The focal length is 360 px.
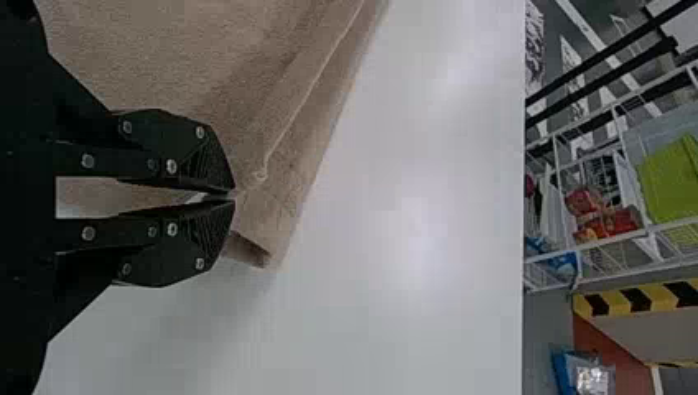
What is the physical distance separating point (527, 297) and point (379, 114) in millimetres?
1750

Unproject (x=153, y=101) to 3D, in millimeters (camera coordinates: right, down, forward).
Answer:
(-146, -69, 259)

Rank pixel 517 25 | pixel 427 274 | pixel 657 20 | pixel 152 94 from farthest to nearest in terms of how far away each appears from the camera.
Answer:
1. pixel 657 20
2. pixel 517 25
3. pixel 427 274
4. pixel 152 94

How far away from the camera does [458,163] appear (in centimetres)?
44.0

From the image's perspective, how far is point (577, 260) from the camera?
4.703ft

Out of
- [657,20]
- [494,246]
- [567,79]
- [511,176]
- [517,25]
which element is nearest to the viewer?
[494,246]

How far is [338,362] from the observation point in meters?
0.26

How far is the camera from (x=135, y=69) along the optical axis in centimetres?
25.4

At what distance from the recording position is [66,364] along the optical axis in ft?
0.58

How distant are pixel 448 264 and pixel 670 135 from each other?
6.620 feet

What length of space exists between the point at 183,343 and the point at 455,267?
0.26m

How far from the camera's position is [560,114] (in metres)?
3.08

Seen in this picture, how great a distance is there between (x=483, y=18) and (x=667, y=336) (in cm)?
220.3

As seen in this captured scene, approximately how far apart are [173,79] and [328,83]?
13.1 centimetres

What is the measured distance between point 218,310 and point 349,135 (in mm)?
200

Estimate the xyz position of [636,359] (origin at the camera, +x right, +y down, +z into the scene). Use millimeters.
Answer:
(1755, 1020, 2206)

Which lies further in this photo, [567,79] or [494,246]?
[567,79]

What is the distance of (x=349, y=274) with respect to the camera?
0.29 m

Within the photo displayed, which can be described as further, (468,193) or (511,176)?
(511,176)

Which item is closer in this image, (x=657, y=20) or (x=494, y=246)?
(x=494, y=246)

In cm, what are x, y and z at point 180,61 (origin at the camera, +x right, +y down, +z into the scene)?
(-13.2, -10.2, 27.0)

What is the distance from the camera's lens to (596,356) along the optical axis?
1743mm

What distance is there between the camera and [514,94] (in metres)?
0.62
